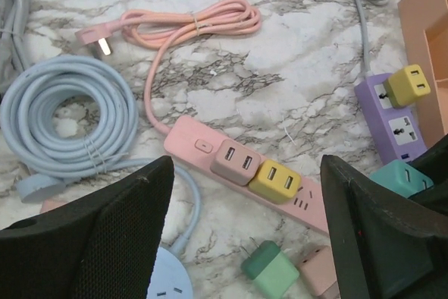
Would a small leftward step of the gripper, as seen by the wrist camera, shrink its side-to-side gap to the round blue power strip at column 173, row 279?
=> Yes
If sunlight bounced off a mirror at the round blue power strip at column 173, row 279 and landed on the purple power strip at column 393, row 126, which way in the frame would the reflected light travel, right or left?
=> Right
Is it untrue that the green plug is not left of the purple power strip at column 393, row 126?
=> Yes
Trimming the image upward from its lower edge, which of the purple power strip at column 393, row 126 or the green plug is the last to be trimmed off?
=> The purple power strip
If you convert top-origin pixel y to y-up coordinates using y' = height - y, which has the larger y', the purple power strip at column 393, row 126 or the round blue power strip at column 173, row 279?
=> The purple power strip
